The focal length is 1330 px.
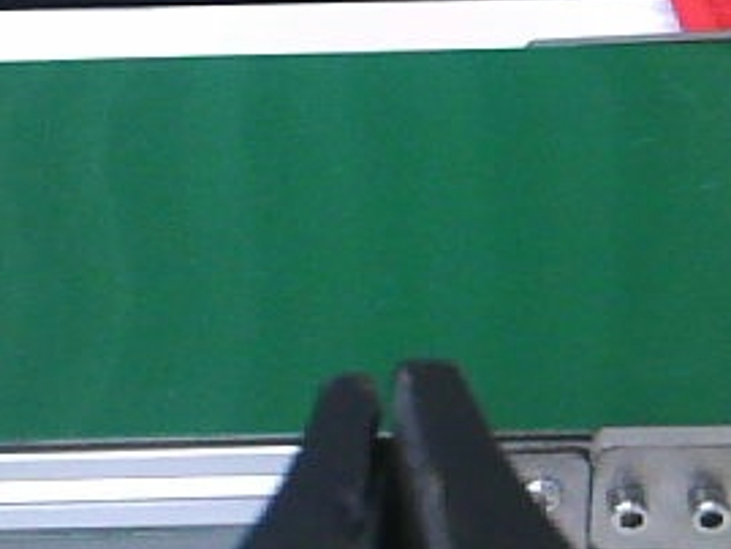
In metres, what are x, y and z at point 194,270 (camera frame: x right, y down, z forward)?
(-0.038, -0.001, 0.298)

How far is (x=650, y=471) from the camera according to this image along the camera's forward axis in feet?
0.826

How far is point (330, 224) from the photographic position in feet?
1.014

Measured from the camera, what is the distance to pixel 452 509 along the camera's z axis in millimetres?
90

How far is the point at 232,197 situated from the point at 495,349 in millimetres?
82

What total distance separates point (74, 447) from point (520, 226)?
4.33 inches

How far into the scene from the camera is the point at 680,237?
0.979 feet

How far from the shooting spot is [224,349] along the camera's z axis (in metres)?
0.277

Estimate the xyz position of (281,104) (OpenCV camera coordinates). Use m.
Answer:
(-0.022, -0.045, 0.351)

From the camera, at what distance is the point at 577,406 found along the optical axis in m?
0.259

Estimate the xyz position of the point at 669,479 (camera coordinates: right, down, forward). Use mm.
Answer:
(56, 37, 252)

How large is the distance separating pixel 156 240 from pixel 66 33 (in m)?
0.262

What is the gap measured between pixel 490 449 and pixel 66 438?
174 millimetres

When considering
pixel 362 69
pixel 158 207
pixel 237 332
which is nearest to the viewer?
pixel 237 332

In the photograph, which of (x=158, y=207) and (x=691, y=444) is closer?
(x=691, y=444)

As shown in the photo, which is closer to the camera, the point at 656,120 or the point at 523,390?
the point at 523,390

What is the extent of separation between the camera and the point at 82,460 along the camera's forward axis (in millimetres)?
257

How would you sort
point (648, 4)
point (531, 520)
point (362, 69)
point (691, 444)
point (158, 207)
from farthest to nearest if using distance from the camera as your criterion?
point (648, 4) > point (362, 69) > point (158, 207) > point (691, 444) > point (531, 520)

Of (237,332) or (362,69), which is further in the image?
(362,69)

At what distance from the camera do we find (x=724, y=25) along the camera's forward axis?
514 mm

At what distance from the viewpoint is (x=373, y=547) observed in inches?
3.47

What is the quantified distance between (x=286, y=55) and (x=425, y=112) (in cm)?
5.0
